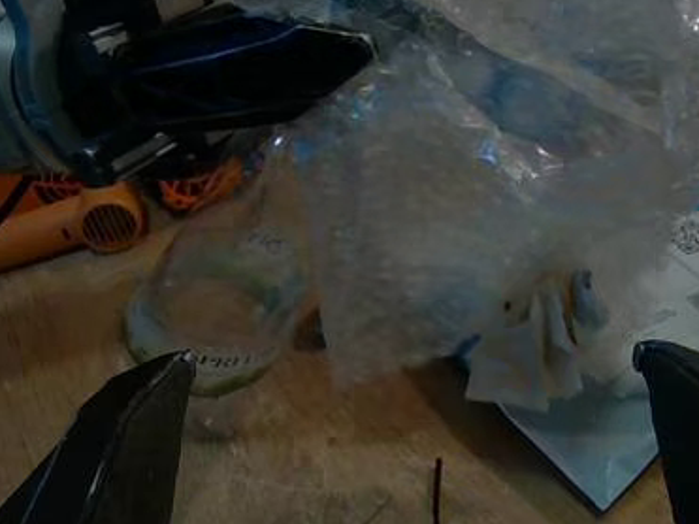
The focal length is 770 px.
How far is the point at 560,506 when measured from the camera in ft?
0.874

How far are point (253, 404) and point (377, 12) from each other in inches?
8.03

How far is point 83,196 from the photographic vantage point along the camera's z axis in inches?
19.25

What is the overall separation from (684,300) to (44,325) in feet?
1.087

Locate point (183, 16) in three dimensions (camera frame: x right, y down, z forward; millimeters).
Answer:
(-44, -65, 202)

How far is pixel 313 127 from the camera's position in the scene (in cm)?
18.1

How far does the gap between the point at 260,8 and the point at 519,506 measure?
188 mm

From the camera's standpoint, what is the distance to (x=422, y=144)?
0.568ft

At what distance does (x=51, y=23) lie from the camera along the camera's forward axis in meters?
0.216

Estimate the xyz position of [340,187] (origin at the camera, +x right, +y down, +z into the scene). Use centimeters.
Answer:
(-0.2, -1.8, 18.3)

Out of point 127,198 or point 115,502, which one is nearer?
point 115,502

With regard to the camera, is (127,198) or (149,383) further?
(127,198)

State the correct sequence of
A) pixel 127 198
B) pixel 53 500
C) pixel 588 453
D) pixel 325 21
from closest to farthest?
pixel 53 500, pixel 325 21, pixel 588 453, pixel 127 198

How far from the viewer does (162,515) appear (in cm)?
9.4

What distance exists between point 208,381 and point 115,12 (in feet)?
0.596

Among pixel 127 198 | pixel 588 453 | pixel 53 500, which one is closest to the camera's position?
pixel 53 500

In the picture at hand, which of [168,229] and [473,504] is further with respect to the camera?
[168,229]

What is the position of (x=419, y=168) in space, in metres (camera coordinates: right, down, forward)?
(0.016, -0.021, 0.176)

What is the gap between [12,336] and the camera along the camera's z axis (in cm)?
42.8

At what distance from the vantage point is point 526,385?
0.262 m

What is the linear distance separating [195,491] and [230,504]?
1.7cm

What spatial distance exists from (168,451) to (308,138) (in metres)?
0.099

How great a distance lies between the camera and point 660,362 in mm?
103
